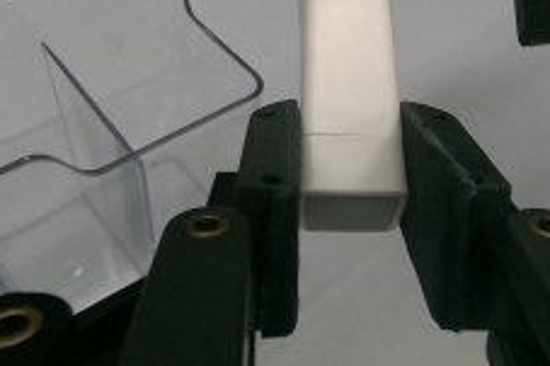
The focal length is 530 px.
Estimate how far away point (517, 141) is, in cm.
28.5
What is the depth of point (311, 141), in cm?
9.2
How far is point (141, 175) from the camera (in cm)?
14.0
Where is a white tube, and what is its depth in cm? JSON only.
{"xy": [352, 161], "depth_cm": 9.1}
